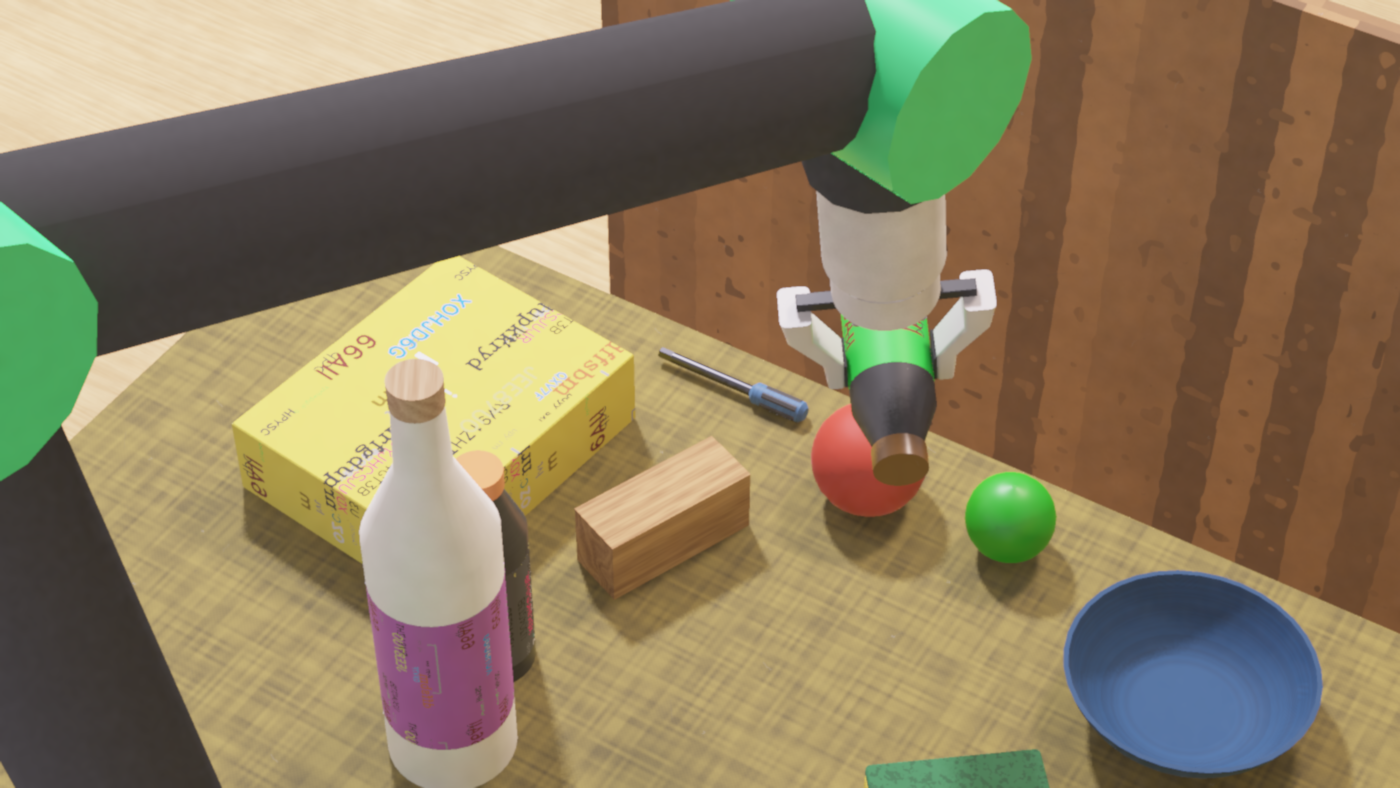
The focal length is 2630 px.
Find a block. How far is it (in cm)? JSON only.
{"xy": [662, 517], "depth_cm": 161.0}
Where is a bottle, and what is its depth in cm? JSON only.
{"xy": [892, 397], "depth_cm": 140.1}
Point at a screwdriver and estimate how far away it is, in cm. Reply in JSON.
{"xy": [755, 392], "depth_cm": 173.3}
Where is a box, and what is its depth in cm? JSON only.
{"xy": [494, 392], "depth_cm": 166.8}
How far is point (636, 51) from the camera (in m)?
1.092
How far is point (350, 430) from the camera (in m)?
1.644
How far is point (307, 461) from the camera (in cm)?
162.6
